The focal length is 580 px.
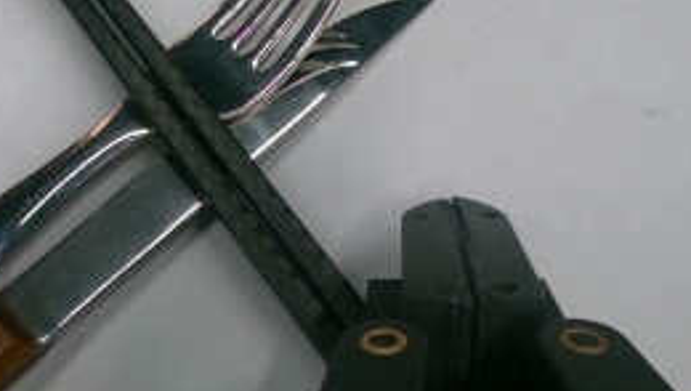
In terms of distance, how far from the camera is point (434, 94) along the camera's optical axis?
0.128m

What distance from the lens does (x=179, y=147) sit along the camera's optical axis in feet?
0.371

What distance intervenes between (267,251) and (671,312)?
0.082 metres

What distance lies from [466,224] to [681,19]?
0.098 metres

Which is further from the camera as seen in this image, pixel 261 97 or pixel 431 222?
pixel 261 97

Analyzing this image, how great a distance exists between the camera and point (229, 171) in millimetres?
111

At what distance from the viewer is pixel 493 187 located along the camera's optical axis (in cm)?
12.0

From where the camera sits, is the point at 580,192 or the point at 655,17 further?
the point at 655,17

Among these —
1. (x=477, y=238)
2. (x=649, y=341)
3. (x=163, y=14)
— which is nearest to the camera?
(x=477, y=238)

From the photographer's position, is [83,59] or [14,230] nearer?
[14,230]

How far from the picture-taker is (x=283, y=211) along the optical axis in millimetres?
108

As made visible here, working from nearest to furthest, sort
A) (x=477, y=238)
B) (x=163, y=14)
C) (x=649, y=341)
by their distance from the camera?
(x=477, y=238), (x=649, y=341), (x=163, y=14)

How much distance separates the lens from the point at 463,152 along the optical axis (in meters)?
0.123

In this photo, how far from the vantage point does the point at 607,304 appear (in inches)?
4.39

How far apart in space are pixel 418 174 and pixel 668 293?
0.057 metres

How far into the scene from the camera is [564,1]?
0.463ft

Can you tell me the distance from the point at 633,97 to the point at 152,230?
0.109m

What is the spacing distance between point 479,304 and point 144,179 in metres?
0.068

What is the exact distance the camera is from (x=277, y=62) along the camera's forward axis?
12.5 centimetres

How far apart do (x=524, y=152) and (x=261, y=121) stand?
0.185 ft

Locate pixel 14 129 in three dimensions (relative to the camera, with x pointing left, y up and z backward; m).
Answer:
(0.064, 0.013, -0.118)

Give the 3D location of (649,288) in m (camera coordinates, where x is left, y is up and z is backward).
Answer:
(-0.063, -0.019, -0.113)

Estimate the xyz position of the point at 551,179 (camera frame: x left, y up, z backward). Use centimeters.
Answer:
(-4.5, 0.3, -12.2)
